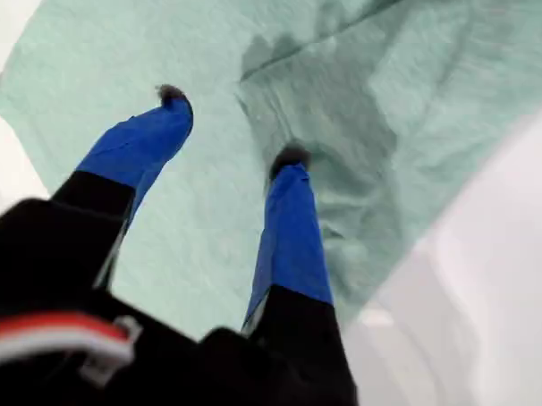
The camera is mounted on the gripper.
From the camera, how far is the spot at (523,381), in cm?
23.9 cm
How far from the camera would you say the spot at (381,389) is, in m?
0.295 m
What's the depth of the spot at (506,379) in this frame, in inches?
9.6 in
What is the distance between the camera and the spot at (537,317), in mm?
224 mm
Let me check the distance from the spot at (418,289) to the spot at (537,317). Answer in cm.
5.9 cm
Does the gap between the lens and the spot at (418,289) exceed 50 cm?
No
